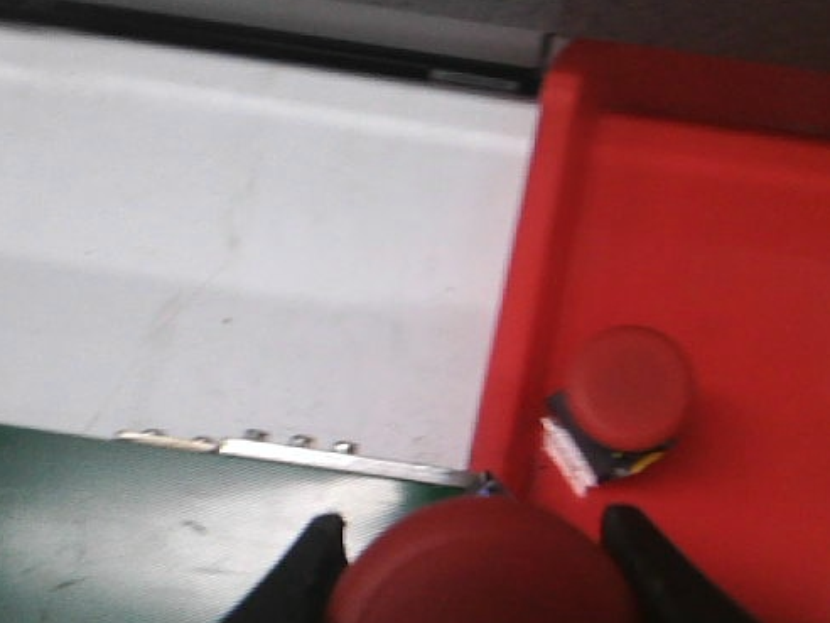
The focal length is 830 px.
Q: the red cap at (631,377), width
A: 0.035 m.
Q: Estimate the camera's range to the red cap at (631,377).
A: 0.244 m.
